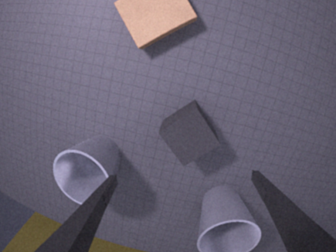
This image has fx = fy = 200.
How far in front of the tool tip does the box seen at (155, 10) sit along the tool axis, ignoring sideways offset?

0.104 m

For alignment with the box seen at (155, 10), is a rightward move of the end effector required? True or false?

False

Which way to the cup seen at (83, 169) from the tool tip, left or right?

Left

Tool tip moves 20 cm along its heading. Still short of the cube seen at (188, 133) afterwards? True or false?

False

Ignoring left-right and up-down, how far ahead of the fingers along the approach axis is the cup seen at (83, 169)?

0.105 m

